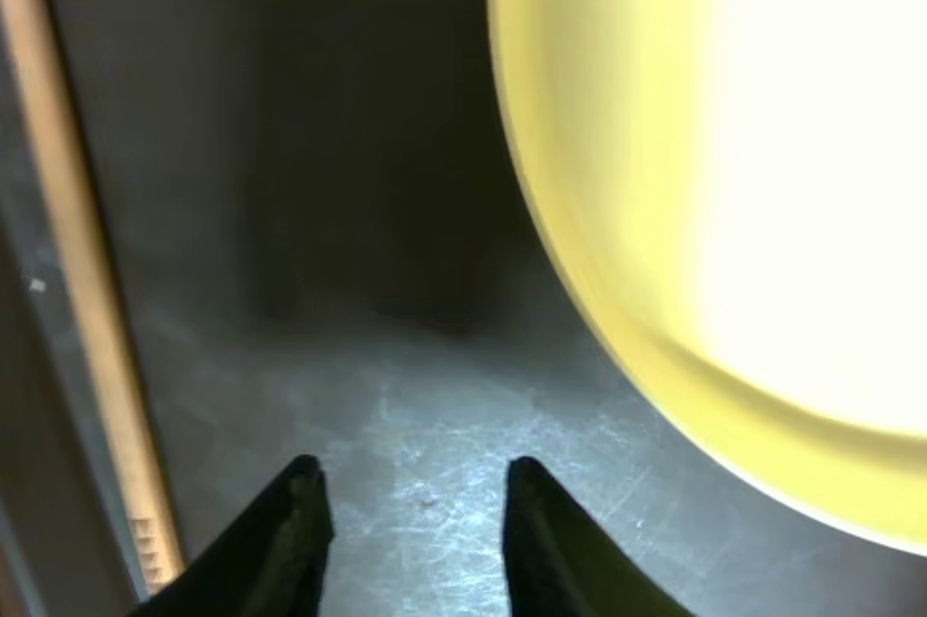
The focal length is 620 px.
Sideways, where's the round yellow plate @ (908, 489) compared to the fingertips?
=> 88 millimeters to the right.
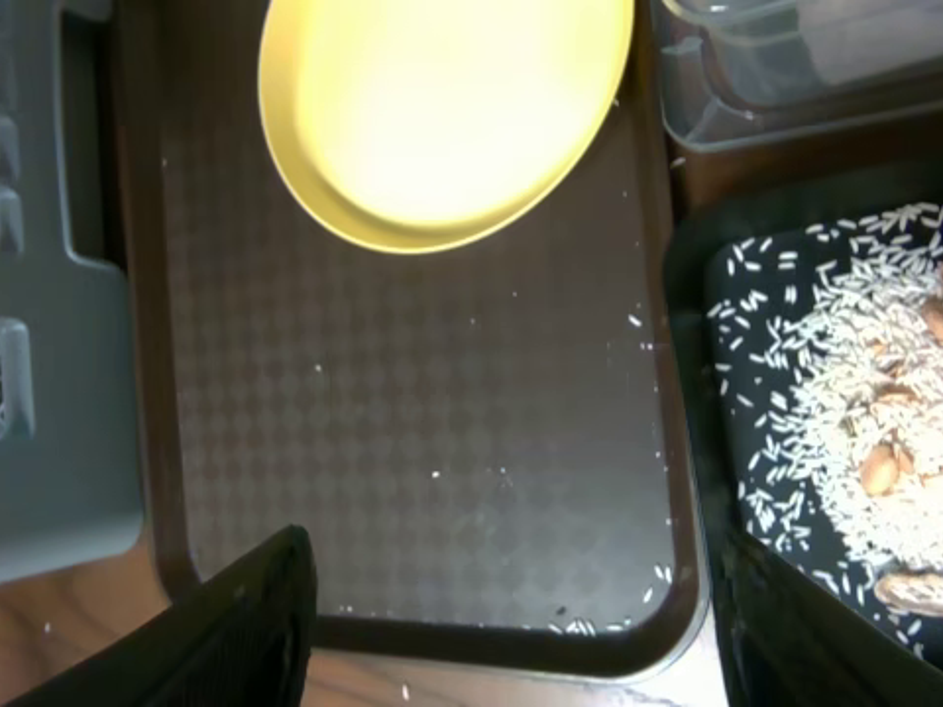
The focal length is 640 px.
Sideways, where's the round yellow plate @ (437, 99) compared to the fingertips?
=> 34 millimeters to the left.
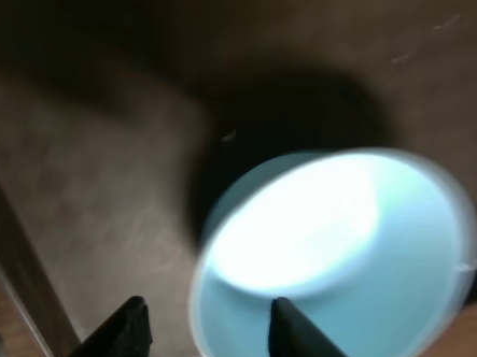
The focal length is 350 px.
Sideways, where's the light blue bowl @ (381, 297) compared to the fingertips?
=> 90 millimeters to the right.
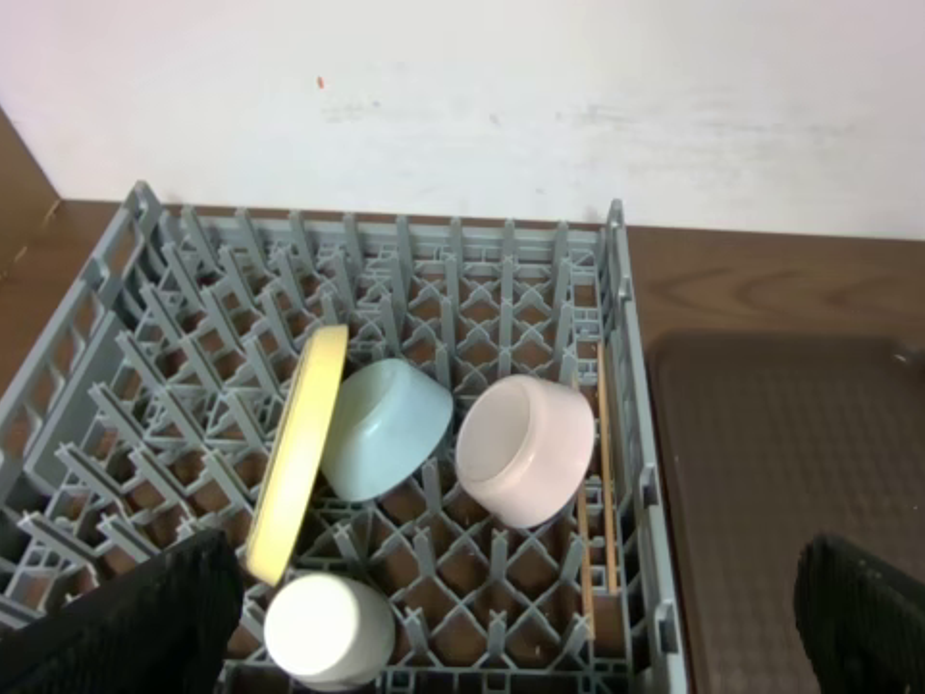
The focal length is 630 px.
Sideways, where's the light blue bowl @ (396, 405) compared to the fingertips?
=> 82 millimeters to the left.
